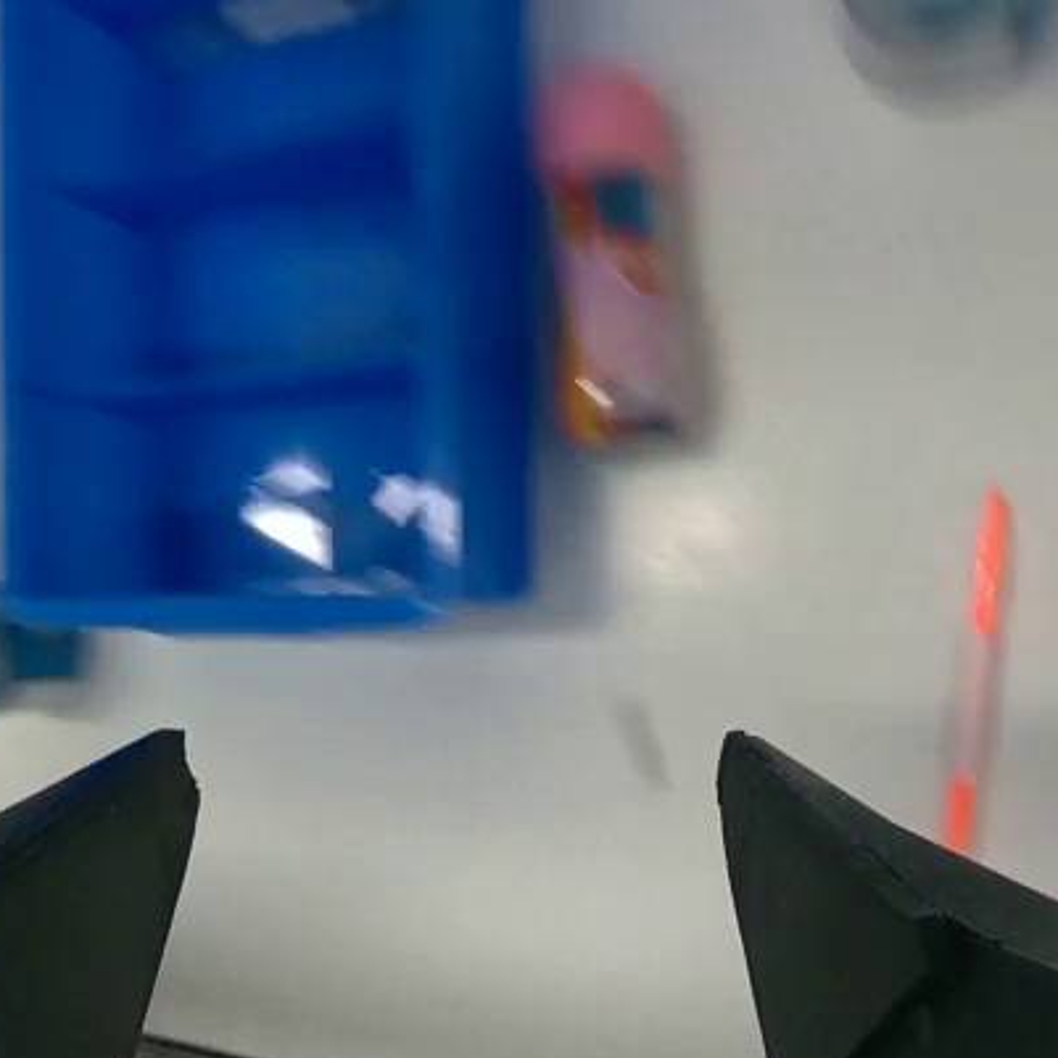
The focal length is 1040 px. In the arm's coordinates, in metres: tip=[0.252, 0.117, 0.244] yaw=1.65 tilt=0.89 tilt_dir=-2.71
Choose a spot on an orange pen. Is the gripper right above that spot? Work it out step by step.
Orange pen: at (977, 674)
Where the gripper would land: (744, 649)
Gap right in the image ≈ 0.075 m
Gap up in the image ≈ -0.006 m
Image right, in the arm's axes = (cos(yaw), sin(yaw)) = (cos(1.65), sin(1.65)) = (-0.079, 0.997)
Image up, in the arm's axes = (-sin(yaw), cos(yaw)) = (-0.997, -0.079)
Move = gap right · image right + gap up · image up = 0.075 · (-0.079, 0.997) + (-0.006) · (-0.997, -0.079) = (0.000, 0.075) m
New position = tip + move = (0.252, 0.117) + (0.000, 0.075) = (0.252, 0.192) m
Length of the move = √(0.000² + 0.075²) = 0.075 m
Lined up (within 0.02 m)? 0.075 ≥ 0.02, so no
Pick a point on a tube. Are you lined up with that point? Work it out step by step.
Tube: at (618, 265)
Where the gripper would land: (744, 649)
Gap right in the image ≈ -0.035 m
Gap up in the image ≈ 0.125 m
Image right, in the arm's axes = (cos(yaw), sin(yaw)) = (cos(1.65), sin(1.65)) = (-0.079, 0.997)
Image up, in the arm's axes = (-sin(yaw), cos(yaw)) = (-0.997, -0.079)
Move = gap right · image right + gap up · image up = -0.035 · (-0.079, 0.997) + 0.125 · (-0.997, -0.079) = (-0.122, -0.045) m
New position = tip + move = (0.252, 0.117) + (-0.122, -0.045) = (0.130, 0.072) m
Length of the move = √((-0.122)² + (-0.045)²) = 0.130 m
Lined up (within 0.02 m)? 0.130 ≥ 0.02, so no
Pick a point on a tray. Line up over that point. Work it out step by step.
Tray: at (259, 344)
Where the gripper would land: (744, 649)
Gap right in the image ≈ -0.193 m
Gap up in the image ≈ 0.119 m
Image right, in the arm's axes = (cos(yaw), sin(yaw)) = (cos(1.65), sin(1.65)) = (-0.079, 0.997)
Image up, in the arm's axes = (-sin(yaw), cos(yaw)) = (-0.997, -0.079)
Move = gap right · image right + gap up · image up = -0.193 · (-0.079, 0.997) + 0.119 · (-0.997, -0.079) = (-0.103, -0.202) m
New position = tip + move = (0.252, 0.117) + (-0.103, -0.202) = (0.149, -0.085) m
Length of the move = √((-0.103)² + (-0.202)²) = 0.227 m
Lined up before moving (within 0.02 m)? 0.227 ≥ 0.02, so no
